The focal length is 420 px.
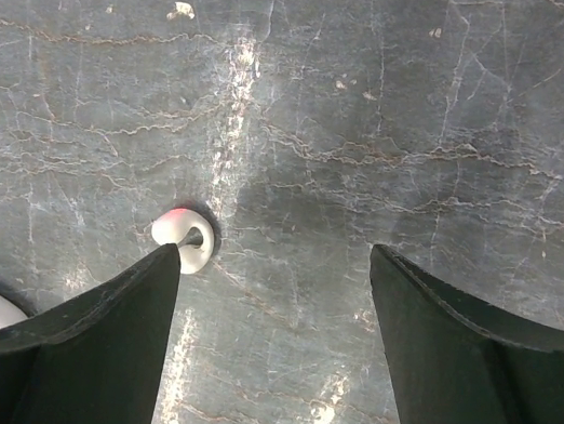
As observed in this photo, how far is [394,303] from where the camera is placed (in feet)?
0.39

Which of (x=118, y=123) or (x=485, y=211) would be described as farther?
(x=118, y=123)

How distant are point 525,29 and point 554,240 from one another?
0.234 ft

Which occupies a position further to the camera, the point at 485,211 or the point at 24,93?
the point at 24,93

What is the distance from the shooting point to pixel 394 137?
0.15 meters

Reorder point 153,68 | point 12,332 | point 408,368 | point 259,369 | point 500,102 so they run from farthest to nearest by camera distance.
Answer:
point 259,369 → point 153,68 → point 500,102 → point 408,368 → point 12,332

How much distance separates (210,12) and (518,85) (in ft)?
0.35

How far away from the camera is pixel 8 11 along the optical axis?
171 mm

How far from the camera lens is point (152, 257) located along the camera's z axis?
13.1 cm

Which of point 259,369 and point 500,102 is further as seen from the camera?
point 259,369

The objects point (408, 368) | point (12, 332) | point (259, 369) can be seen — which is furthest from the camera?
point (259, 369)

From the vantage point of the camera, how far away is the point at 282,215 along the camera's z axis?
170 millimetres

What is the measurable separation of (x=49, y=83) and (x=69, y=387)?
0.15m

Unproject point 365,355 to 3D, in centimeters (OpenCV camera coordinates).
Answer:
(3.6, 6.1, 18.2)

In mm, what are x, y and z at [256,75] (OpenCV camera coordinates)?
(-9, -50, 153)

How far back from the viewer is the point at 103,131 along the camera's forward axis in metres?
0.18

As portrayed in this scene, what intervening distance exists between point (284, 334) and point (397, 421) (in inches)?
2.47

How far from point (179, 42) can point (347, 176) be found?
0.265 feet

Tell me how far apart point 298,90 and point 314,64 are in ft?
0.04

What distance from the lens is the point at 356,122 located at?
0.15m

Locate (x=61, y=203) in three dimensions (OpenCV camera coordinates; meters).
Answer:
(-0.104, -0.004, 0.198)

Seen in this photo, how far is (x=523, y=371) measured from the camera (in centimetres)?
5.8

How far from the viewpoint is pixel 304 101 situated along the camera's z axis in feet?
0.50
